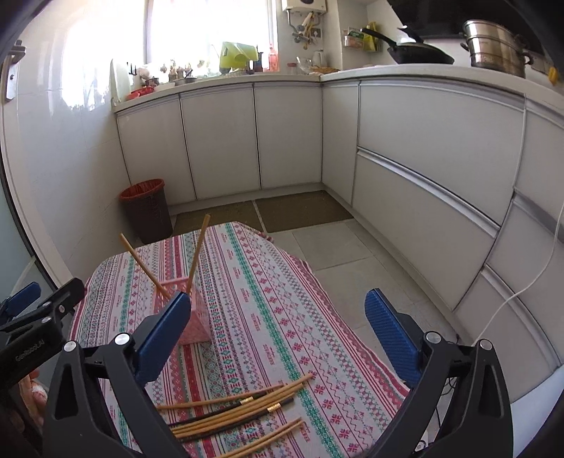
[INFO] depth to the point at column 288, row 189: 1.377 metres
[INFO] extra depth of the point at column 237, row 69 over the point at column 220, row 303: 0.826 metres
[INFO] the point at column 323, row 107 range from camera: 1.103 metres
[INFO] measured depth of the point at column 340, row 231: 1.058 metres
